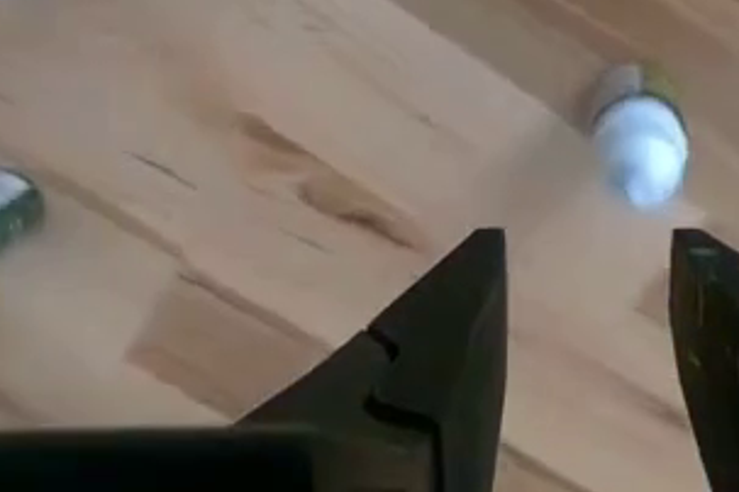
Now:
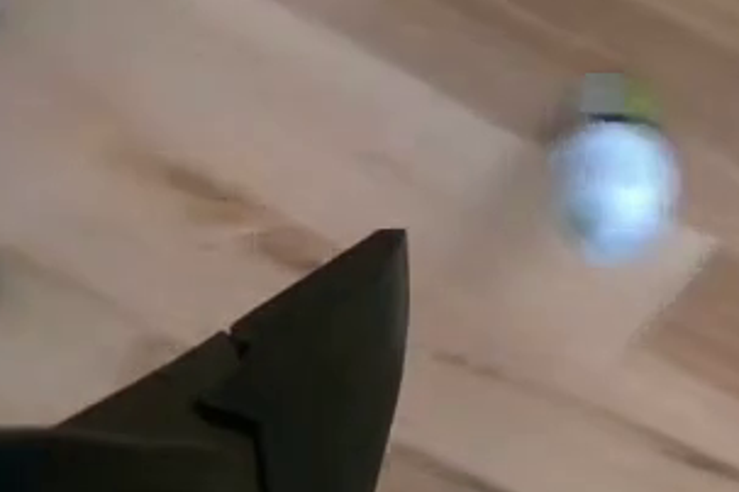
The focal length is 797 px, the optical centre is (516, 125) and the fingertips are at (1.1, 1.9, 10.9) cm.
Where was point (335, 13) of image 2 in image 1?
out of view
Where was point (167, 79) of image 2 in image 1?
[245, 36]
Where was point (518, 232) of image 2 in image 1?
[540, 197]
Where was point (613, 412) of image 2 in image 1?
[607, 367]
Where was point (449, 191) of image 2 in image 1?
[484, 154]
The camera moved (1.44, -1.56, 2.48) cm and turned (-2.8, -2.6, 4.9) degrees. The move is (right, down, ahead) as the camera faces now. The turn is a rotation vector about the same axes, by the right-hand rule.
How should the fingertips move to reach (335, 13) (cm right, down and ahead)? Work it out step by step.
Match in image 1: out of view, so can't triangulate
Depth ~ 15.1 cm
Right of the camera = (x - centre x) * depth / focal length = (335 - 516) * 15.1 / 797 = -3.4 cm
Down from the camera = (y - centre y) * depth / focal length = (13 - 125) * 15.1 / 797 = -2.1 cm
From the fingertips = (right, down, depth) - fingertips = (-3.4, -2.1, 15.1) - (1.1, 1.9, 10.9) = (-4.5, -4.0, 4.2) cm
Between the fingers? no
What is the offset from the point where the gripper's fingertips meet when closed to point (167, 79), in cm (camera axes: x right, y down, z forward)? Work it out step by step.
Match in image 1: (245, 36)
Lens distortion: small
Without the rotation = (245, 36) rotated by (2.8, 2.6, -4.9) degrees = (275, 20)
Shift in x = 275 - 167 = 108 px
Pixels from centre = 275 - 516 = -241 px
Depth = (focal length * move right - pixels from centre * move ahead) / shift = (797 * 1.44 - (-241) * 2.48) / 108 = (1147.68 - (-597.68)) / 108 = 1745.36 / 108 = 16.2 cm
Right of the camera = (x - centre x) * depth / focal length = (167 - 516) * 16.2 / 797 = -7.1 cm
Down from the camera = (y - centre y) * depth / focal length = (79 - 125) * 16.2 / 797 = -0.9 cm
From the fingertips = (right, down, depth) - fingertips = (-7.1, -0.9, 16.2) - (1.1, 1.9, 10.9) = (-8.2, -2.8, 5.3) cm
Between the fingers? no
